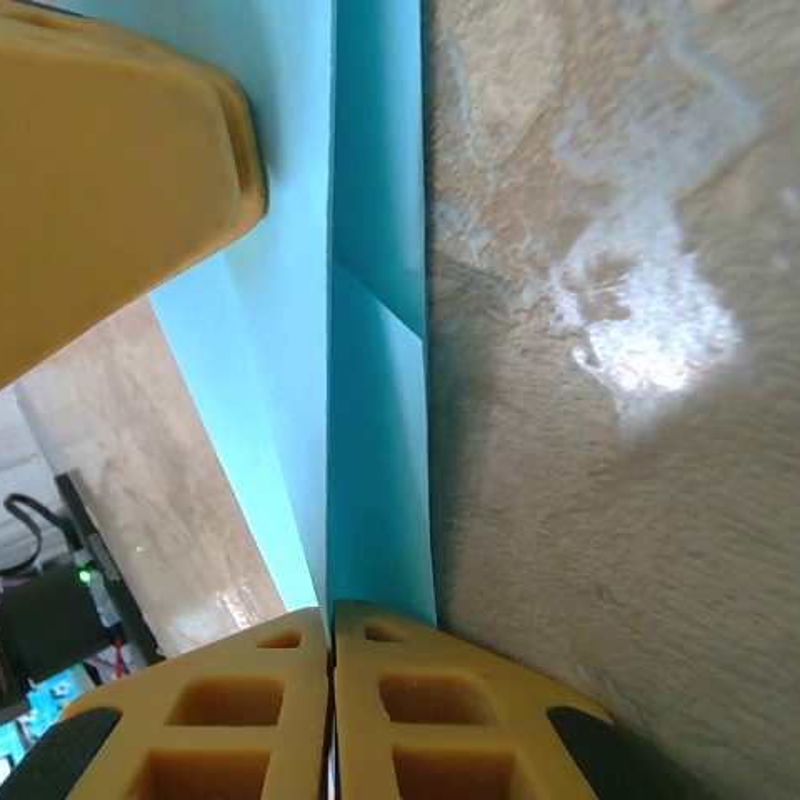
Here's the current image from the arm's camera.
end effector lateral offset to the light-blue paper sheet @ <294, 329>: Left 0.5 cm
